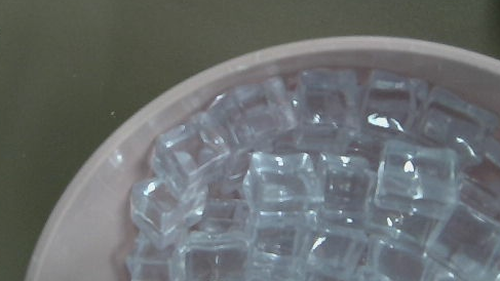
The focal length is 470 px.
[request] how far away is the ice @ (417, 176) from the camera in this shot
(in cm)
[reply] In this image, the depth of the ice @ (417, 176) is roughly 16.7 cm.
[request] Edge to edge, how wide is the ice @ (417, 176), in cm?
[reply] For the ice @ (417, 176), the width is 2.7 cm.
